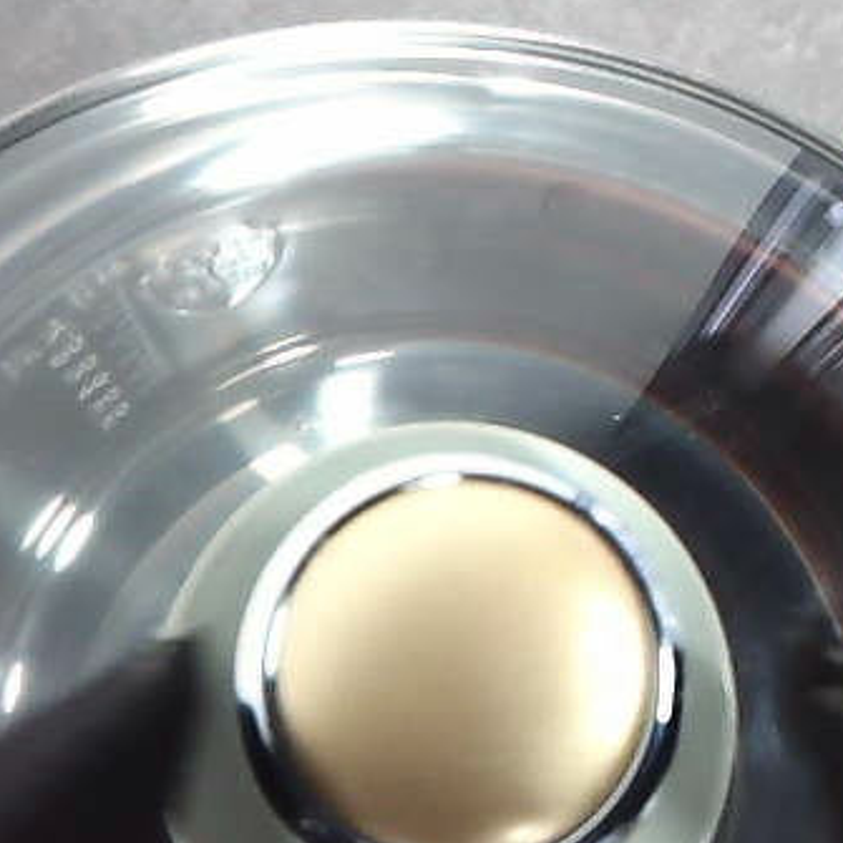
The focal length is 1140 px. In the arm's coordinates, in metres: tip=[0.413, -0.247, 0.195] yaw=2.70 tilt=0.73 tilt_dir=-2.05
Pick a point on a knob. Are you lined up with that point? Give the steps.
Knob: at (459, 670)
Where the gripper would land, going straight down: (496, 662)
Offset right in the picture ≈ -0.005 m
Offset up in the picture ≈ -0.002 m
Picture right, in the arm's axes = (cos(yaw), sin(yaw)) = (cos(2.70), sin(2.70)) = (-0.904, 0.427)
Picture up, in the arm's axes = (-sin(yaw), cos(yaw)) = (-0.427, -0.904)
Move = offset right × picture right + offset up × picture up = -0.005 × (-0.904, 0.427) + (-0.002) × (-0.427, -0.904) = (0.005, 0.000) m
Goal = tip + move = (0.413, -0.247) + (0.005, 0.000) = (0.418, -0.247) m
Distance to move = √(0.005² + 0.000²) = 0.005 m
Lined up (within 0.02 m)? 0.005 < 0.02, so yes
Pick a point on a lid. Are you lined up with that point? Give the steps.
Lid: at (426, 280)
Where the gripper would land, going straight down: (496, 662)
Offset right in the picture ≈ -0.012 m
Offset up in the picture ≈ 0.084 m
Picture right, in the arm's axes = (cos(yaw), sin(yaw)) = (cos(2.70), sin(2.70)) = (-0.904, 0.427)
Picture up, in the arm's axes = (-sin(yaw), cos(yaw)) = (-0.427, -0.904)
Move = offset right × picture right + offset up × picture up = -0.012 × (-0.904, 0.427) + 0.084 × (-0.427, -0.904) = (-0.025, -0.081) m
Goal = tip + move = (0.413, -0.247) + (-0.025, -0.081) = (0.388, -0.328) m
Distance to move = √((-0.025)² + (-0.081)²) = 0.085 m
Lined up (within 0.02 m)? 0.085 ≥ 0.02, so no
